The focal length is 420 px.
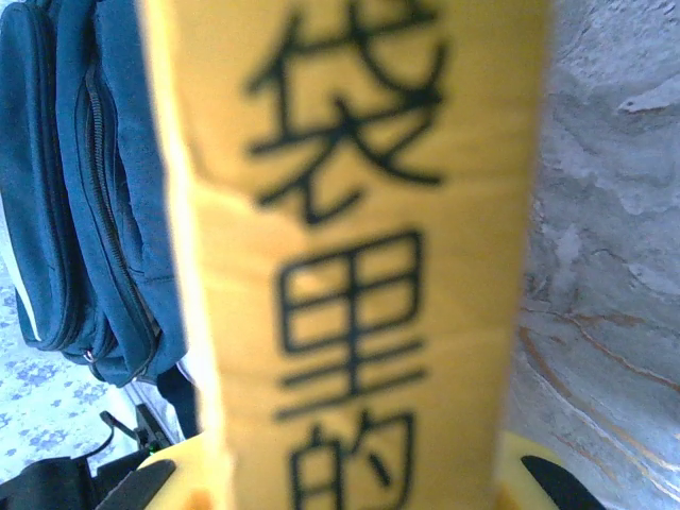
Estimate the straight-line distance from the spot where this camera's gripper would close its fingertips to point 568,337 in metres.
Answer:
0.06

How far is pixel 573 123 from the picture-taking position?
9.8 cm

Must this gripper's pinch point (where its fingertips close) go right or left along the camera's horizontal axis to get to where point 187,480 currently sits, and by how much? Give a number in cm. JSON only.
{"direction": "left", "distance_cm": 2.3}

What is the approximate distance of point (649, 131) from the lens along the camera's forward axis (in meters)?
0.09

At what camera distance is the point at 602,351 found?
0.10m

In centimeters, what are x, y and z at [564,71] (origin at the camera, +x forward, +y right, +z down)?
(9.8, 5.3, -4.3)

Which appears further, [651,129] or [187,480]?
[651,129]

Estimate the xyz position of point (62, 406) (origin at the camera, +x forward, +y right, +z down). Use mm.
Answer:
(650, -443, 240)

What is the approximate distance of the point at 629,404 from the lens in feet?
0.32

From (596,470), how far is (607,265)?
5.3 centimetres

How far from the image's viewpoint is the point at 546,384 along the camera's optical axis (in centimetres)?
11.2

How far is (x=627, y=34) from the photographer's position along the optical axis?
0.287 feet

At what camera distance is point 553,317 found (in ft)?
0.35

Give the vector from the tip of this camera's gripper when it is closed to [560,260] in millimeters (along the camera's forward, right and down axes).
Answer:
(11, 54, -34)

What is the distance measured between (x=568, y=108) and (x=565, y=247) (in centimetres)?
3.3

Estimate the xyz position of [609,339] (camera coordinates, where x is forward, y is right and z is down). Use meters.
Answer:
(0.099, 0.064, 0.020)

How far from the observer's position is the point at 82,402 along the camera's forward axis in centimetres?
66.7

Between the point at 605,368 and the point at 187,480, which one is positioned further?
the point at 605,368

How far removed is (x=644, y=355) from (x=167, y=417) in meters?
0.48

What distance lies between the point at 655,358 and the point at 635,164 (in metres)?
0.04

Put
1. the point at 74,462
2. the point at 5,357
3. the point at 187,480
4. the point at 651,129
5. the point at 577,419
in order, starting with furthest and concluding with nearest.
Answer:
the point at 5,357 > the point at 74,462 > the point at 577,419 > the point at 651,129 > the point at 187,480

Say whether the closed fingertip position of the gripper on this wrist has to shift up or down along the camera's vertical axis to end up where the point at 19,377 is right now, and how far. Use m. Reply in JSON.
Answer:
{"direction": "down", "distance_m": 0.149}

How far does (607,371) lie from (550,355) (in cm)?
1.4

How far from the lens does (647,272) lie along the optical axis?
9.1cm

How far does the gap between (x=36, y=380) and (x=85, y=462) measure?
294 millimetres

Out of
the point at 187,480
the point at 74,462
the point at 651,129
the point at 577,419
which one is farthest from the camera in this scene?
the point at 74,462

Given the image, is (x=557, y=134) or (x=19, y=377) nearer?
(x=557, y=134)
